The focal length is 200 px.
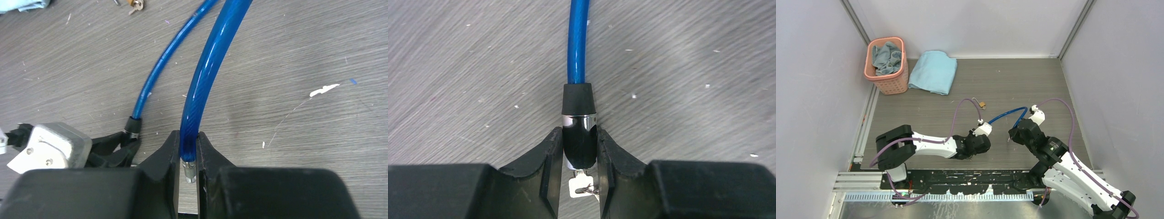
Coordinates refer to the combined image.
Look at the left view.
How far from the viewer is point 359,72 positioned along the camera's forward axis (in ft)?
0.658

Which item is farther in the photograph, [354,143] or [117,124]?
[117,124]

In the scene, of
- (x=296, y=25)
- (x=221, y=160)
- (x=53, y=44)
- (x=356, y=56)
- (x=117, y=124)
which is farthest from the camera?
(x=53, y=44)

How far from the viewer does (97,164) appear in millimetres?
210

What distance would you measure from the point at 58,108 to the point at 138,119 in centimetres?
22.3

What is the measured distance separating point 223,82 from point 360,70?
0.145 meters

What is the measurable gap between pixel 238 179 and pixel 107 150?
28.8 cm

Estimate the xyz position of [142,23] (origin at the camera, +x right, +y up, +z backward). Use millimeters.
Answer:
(-77, 138, -309)

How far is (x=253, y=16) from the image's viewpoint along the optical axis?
0.240 metres

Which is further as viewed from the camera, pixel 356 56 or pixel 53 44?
pixel 53 44

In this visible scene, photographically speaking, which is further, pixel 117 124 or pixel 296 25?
pixel 117 124

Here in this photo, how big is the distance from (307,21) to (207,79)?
0.596 feet

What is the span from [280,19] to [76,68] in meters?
0.365

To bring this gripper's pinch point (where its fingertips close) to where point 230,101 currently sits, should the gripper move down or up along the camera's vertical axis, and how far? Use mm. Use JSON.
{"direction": "up", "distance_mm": 32}

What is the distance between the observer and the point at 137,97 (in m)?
0.325

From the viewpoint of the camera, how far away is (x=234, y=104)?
25.8 centimetres

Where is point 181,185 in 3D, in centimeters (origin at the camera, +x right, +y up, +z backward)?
(-1.6, -11.3, -30.2)

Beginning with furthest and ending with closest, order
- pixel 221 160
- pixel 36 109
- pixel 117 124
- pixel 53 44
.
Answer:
1. pixel 36 109
2. pixel 53 44
3. pixel 117 124
4. pixel 221 160

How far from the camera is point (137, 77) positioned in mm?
322

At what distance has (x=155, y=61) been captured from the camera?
304mm

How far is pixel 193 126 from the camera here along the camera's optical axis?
121mm

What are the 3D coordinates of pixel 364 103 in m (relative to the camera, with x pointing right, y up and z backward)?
(0.178, 0.008, -0.201)

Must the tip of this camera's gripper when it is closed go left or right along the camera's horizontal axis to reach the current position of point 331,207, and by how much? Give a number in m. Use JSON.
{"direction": "right", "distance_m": 0.024}

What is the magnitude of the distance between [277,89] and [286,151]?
0.247 ft

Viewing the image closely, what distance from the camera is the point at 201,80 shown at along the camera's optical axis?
0.108m

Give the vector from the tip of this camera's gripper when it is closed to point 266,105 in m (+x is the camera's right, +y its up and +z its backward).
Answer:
(0.095, 0.026, -0.092)

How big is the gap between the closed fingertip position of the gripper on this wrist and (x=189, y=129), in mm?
29
